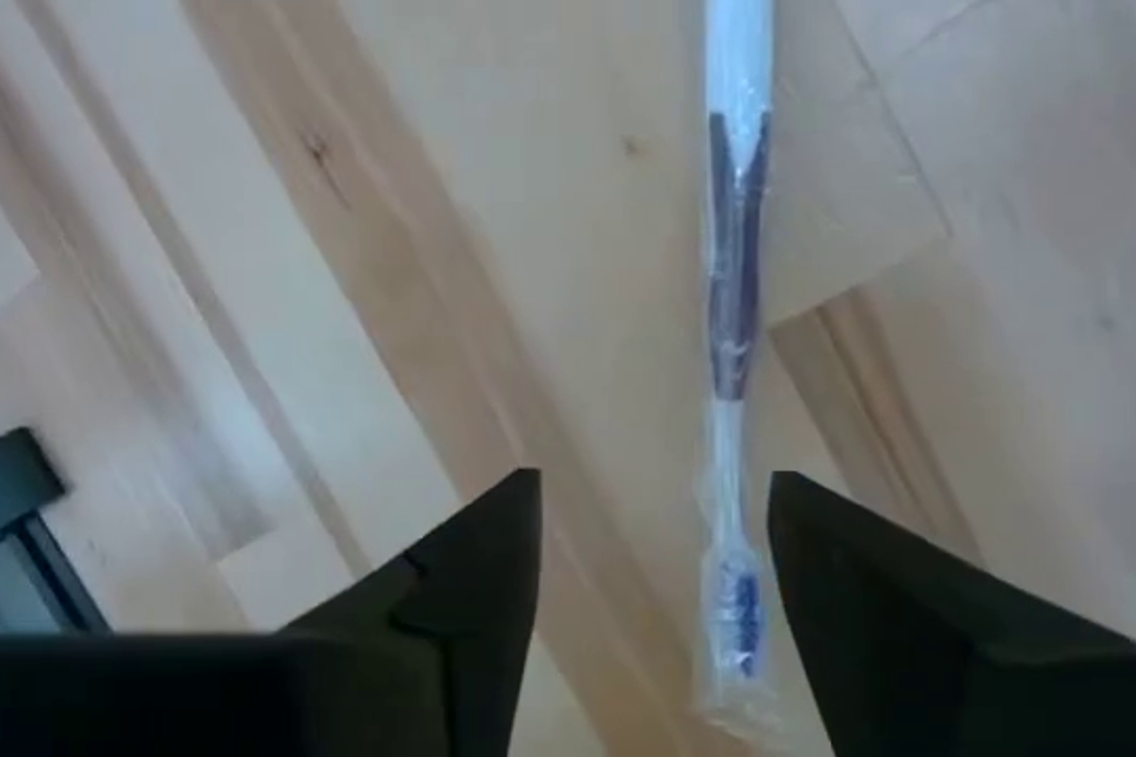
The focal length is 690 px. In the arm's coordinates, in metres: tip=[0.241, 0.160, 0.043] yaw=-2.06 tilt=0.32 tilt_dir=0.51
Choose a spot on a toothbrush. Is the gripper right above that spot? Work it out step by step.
Toothbrush: pixel (739, 80)
Where the gripper would land: (699, 417)
Error right in the picture: about 0.007 m
Error up in the picture: about 0.073 m
Picture right, in the arm's axes = (cos(yaw), sin(yaw)) = (cos(-2.06), sin(-2.06)) = (-0.470, -0.883)
Picture up, in the arm's axes = (-sin(yaw), cos(yaw)) = (0.883, -0.470)
Move = error right * picture right + error up * picture up = 0.007 * (-0.470, -0.883) + 0.073 * (0.883, -0.470) = (0.061, -0.040) m
New position = tip + move = (0.241, 0.160) + (0.061, -0.040) = (0.302, 0.120) m
Length of the move = sqrt(0.061^2 + (-0.040)^2) = 0.073 m
Lined up (within 0.02 m)? 0.073 >= 0.02, so no
